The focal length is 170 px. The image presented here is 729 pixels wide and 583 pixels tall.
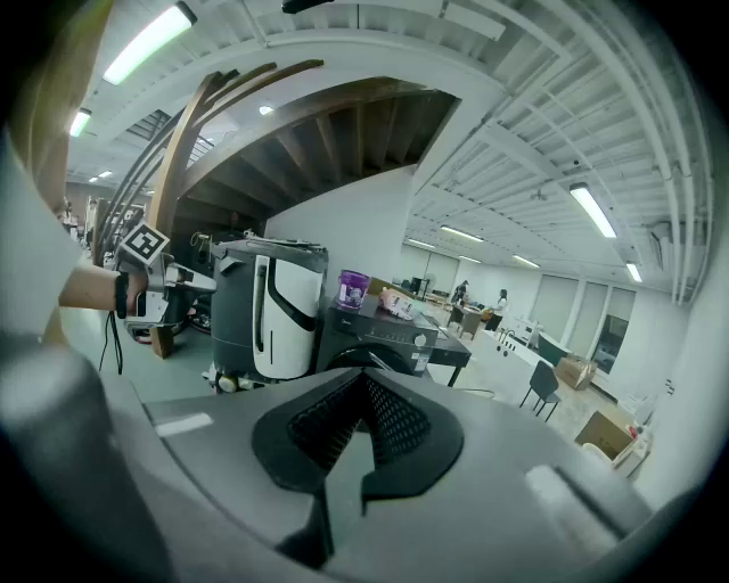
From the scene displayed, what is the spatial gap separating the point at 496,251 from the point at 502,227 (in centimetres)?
207.6

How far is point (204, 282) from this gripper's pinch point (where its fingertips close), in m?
0.324

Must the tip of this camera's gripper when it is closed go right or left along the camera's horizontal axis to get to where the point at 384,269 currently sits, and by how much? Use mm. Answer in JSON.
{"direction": "right", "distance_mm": 269}

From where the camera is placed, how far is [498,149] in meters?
1.244

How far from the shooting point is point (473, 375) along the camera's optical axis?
2705mm

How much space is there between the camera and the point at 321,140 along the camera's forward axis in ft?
3.453

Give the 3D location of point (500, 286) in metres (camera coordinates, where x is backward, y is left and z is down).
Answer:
(-5.419, -5.058, 0.048)

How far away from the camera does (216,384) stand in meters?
0.880

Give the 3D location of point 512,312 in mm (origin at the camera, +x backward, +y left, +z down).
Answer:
(-4986, -5253, 981)

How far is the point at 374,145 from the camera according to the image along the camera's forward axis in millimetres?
1427

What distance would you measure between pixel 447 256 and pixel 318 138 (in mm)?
6238

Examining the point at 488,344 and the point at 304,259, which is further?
the point at 488,344

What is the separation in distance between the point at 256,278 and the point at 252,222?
5.353 ft

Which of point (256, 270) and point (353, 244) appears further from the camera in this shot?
point (353, 244)

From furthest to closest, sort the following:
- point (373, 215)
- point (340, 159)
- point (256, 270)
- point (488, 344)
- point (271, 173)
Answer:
point (488, 344)
point (373, 215)
point (340, 159)
point (271, 173)
point (256, 270)

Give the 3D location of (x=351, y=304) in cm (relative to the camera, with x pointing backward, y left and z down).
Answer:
(-88.5, 6.8, 10.1)

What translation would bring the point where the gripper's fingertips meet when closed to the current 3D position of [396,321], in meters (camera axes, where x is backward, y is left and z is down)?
(-0.735, -0.170, 0.131)

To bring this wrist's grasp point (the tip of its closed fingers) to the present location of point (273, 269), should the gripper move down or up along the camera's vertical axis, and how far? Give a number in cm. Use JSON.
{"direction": "up", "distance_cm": 13.9}

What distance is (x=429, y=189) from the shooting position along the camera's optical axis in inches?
107.84

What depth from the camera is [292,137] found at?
0.957 metres

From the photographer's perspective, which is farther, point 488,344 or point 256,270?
point 488,344

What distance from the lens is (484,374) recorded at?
2740 mm

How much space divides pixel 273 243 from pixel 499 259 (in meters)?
6.444

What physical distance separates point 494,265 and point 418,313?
6.710 metres

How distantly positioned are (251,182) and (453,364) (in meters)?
2.426

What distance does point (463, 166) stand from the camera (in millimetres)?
1808

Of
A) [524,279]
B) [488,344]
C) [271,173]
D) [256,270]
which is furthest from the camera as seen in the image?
[524,279]
